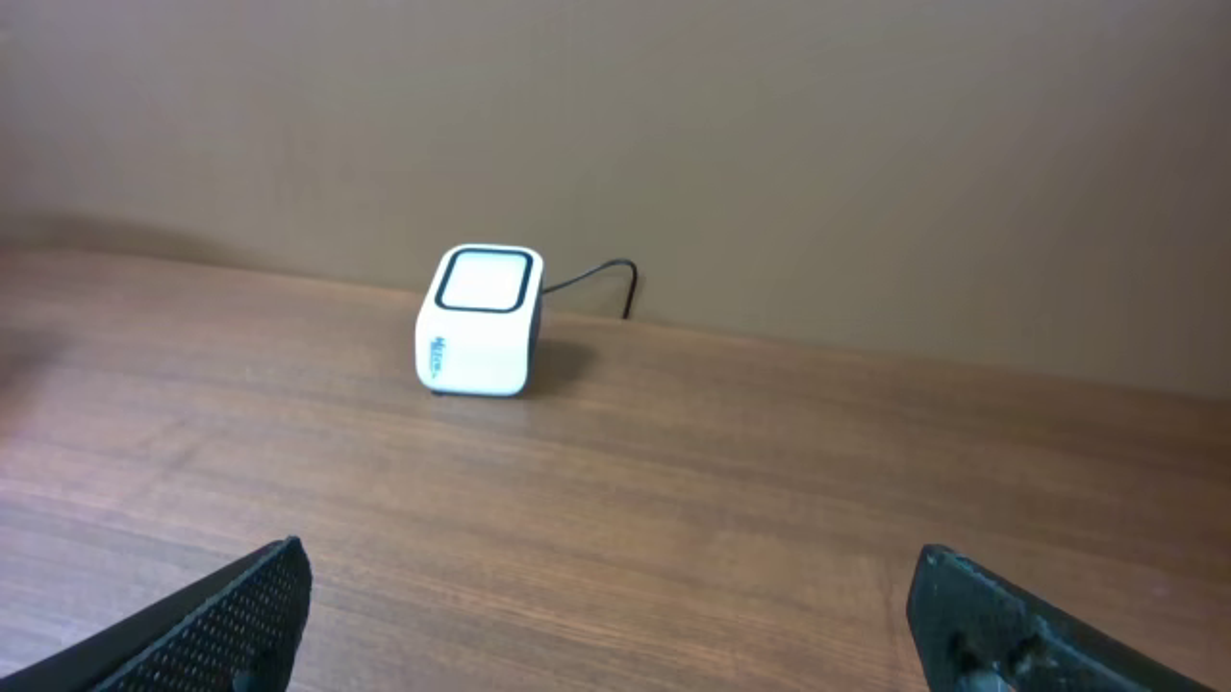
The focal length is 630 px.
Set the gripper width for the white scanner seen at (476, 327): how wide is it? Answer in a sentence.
Side to side, the width of the white scanner seen at (476, 327) is about 9.2 cm.
